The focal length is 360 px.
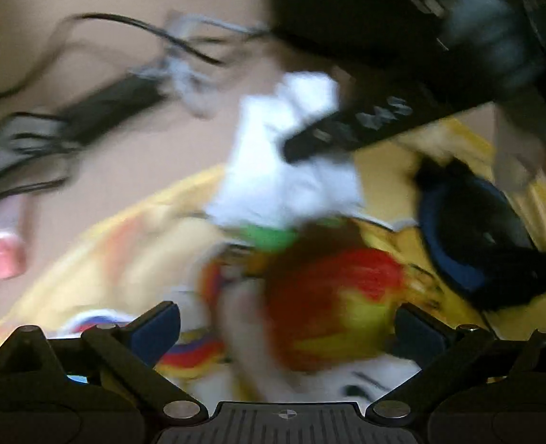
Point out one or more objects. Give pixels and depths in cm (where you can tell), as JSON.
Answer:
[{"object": "yellow mat", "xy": [133, 248], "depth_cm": 24.1}, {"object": "green cap", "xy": [269, 236]}, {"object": "wipe", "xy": [286, 172], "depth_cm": 20.0}]

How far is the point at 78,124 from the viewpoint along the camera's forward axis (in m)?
0.306

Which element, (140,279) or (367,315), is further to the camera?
(140,279)

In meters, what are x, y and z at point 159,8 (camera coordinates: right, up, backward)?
(-0.137, 0.251, -0.355)

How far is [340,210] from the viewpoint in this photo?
0.194 metres

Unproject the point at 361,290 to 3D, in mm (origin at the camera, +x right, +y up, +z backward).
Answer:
(46, -35, -179)

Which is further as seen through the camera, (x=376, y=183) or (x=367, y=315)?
(x=376, y=183)

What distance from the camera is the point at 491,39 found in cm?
8.0

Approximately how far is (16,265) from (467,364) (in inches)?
11.44

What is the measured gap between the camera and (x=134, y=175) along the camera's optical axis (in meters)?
0.296

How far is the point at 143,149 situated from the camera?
0.319 m

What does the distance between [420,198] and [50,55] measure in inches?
15.94

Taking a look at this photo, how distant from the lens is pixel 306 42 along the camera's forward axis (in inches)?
12.26

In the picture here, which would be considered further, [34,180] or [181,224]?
[34,180]

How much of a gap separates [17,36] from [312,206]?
36.0cm

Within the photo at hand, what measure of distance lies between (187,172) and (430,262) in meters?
0.204

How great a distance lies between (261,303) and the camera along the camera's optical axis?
0.700ft

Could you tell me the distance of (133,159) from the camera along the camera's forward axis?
0.310m
